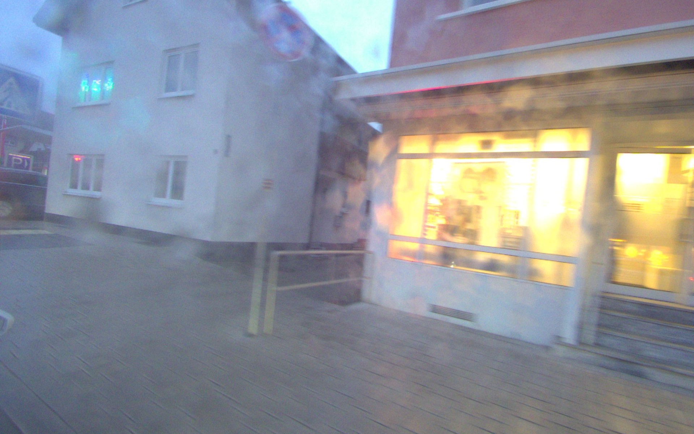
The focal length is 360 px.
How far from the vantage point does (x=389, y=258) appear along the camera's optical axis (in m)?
6.08

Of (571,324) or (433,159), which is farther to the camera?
(433,159)

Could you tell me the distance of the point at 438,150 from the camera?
5701mm

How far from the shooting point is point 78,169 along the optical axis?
39.4 ft

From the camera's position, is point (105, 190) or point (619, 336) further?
point (105, 190)

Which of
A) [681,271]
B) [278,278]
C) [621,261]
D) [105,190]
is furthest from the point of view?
[105,190]

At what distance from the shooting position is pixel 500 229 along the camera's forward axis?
522 cm

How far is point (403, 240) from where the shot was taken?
600 centimetres

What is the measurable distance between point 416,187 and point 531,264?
2.08 metres

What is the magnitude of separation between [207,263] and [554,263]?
7.01 metres

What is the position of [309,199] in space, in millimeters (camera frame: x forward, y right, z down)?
(11783, -1294, -869)

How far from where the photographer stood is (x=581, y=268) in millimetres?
4393

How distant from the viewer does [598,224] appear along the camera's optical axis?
17.6 ft

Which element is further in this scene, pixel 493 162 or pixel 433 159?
pixel 433 159

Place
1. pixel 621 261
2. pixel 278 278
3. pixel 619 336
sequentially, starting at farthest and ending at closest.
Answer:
pixel 278 278 → pixel 621 261 → pixel 619 336

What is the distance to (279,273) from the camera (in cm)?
892

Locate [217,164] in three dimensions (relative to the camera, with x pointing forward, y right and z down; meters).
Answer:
(8.51, -3.13, -1.44)

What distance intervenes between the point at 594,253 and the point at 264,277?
6229 mm

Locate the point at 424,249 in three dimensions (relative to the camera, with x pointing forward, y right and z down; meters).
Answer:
(5.78, 1.23, 0.35)

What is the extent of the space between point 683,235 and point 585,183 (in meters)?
1.88

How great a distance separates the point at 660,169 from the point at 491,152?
4.00 meters

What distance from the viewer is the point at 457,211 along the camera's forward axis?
18.4 ft

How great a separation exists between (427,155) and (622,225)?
3048 millimetres
